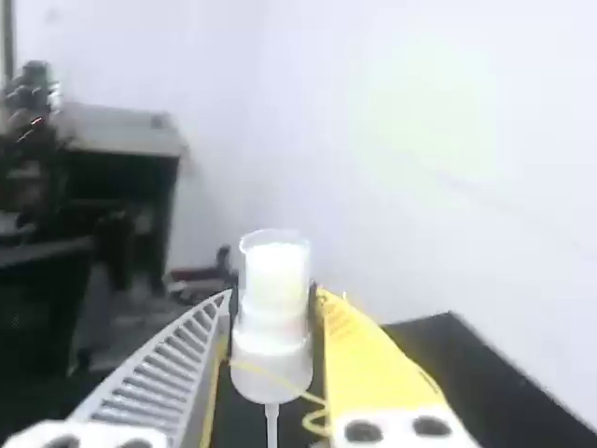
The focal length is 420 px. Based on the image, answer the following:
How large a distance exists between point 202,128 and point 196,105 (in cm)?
7.2

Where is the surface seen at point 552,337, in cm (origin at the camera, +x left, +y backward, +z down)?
(-36.3, -58.2, 16.2)

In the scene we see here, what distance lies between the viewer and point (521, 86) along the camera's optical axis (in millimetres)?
596

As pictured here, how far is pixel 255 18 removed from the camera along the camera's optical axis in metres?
1.198

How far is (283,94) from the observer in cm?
112.9

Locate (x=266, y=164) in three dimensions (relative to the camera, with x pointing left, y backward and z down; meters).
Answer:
(0.063, -1.235, -0.158)

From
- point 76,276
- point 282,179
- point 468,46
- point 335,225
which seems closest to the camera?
point 76,276

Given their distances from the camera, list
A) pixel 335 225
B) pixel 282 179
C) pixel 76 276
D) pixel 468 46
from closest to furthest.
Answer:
1. pixel 76 276
2. pixel 468 46
3. pixel 335 225
4. pixel 282 179

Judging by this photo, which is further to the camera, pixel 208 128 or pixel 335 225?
pixel 208 128

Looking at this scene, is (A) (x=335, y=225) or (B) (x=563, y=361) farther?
(A) (x=335, y=225)

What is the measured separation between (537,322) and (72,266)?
63.4 centimetres

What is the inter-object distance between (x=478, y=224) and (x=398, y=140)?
0.727ft

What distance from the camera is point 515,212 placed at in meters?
0.615

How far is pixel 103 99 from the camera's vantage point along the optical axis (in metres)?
1.172

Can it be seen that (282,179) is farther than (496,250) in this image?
Yes

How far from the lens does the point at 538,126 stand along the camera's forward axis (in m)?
0.579

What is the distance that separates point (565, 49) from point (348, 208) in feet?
1.605

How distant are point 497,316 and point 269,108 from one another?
0.805 metres

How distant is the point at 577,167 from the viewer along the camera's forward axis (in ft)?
1.773

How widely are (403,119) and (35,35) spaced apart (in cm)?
91.4

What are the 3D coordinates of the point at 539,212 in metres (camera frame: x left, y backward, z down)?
(-0.347, -0.586, -0.009)

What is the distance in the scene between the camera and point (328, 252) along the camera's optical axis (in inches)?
39.40

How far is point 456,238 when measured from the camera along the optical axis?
2.304 ft
